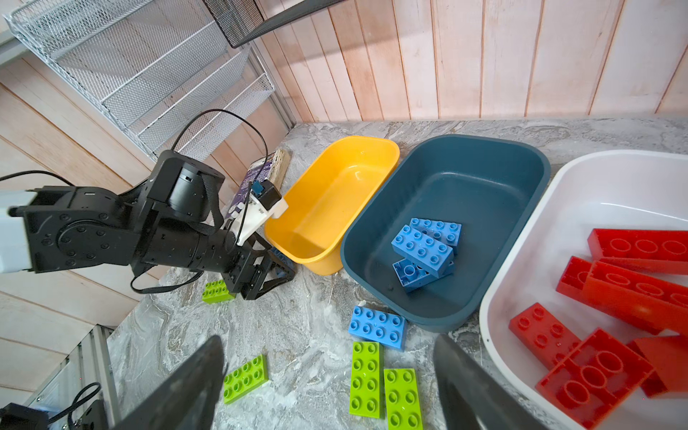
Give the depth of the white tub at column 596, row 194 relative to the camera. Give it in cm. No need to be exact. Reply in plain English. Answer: Measured from the camera, the white tub at column 596, row 194 is 26 cm away.
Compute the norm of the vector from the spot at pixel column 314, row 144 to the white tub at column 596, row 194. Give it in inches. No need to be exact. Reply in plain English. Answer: The distance of the spot at pixel column 314, row 144 from the white tub at column 596, row 194 is about 21 in.
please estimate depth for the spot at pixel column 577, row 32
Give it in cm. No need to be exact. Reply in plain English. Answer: The spot at pixel column 577, row 32 has a depth from the camera of 32 cm.
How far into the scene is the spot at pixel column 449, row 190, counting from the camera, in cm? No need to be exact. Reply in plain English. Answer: The spot at pixel column 449, row 190 has a depth from the camera of 37 cm.
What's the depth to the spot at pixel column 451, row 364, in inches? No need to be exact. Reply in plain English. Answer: The distance from the camera to the spot at pixel column 451, row 364 is 3 in.
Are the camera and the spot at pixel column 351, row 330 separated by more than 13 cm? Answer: yes
